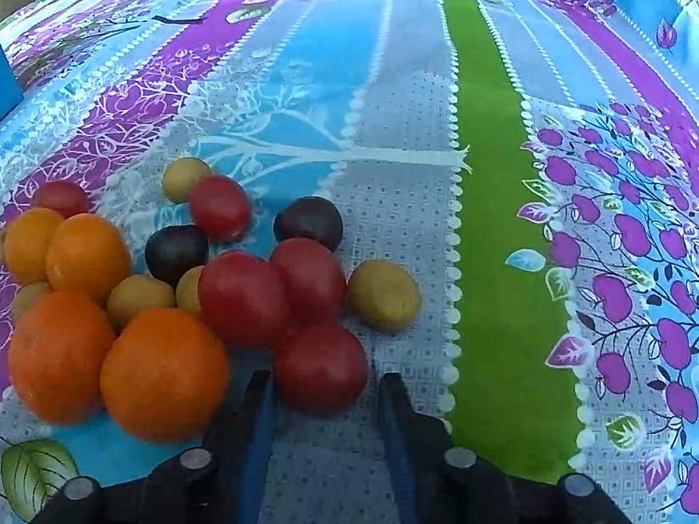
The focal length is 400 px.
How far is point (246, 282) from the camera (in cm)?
11.0
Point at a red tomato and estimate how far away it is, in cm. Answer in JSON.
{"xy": [243, 304], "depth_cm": 11.0}
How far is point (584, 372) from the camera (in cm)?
11.8
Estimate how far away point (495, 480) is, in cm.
7.0
